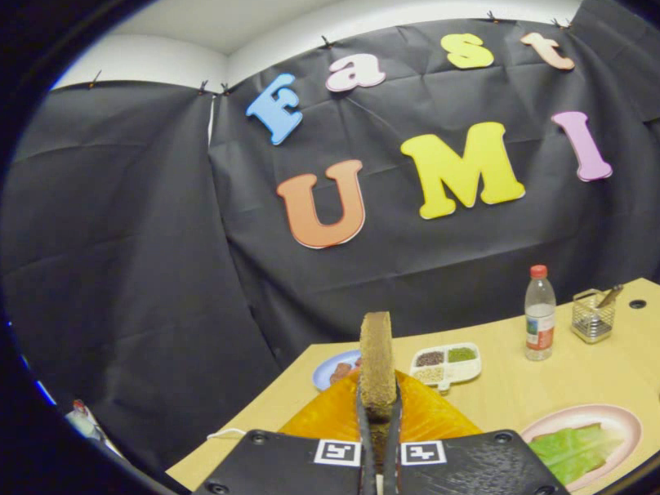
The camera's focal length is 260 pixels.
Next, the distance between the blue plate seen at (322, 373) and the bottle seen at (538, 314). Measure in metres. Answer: About 0.531 m.
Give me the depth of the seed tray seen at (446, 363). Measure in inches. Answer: About 19.6 in.
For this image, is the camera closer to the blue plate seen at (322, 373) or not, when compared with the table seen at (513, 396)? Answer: No.
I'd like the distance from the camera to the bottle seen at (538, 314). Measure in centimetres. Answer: About 36.5 cm.
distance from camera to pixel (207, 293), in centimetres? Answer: About 85.5 cm.
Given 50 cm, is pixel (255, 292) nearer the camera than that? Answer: No.
